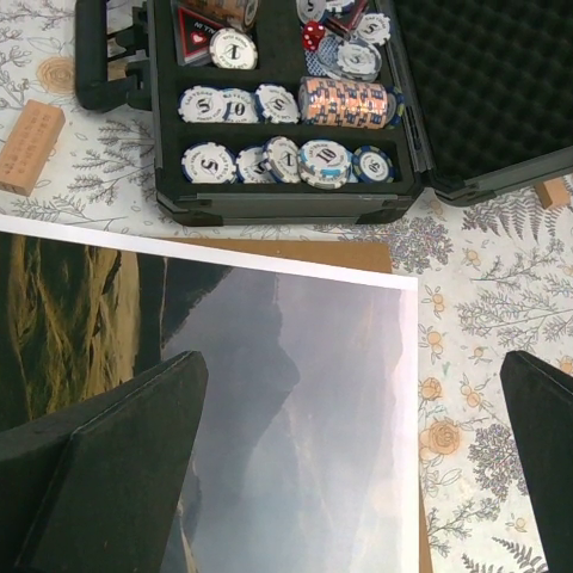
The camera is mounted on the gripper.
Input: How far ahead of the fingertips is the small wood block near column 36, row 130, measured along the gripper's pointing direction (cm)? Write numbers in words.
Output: twenty-six centimetres
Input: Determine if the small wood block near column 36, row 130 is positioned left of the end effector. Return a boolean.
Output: true
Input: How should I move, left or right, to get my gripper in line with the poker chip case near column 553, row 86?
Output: right
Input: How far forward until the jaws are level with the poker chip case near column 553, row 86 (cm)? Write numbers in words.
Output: thirty-two centimetres
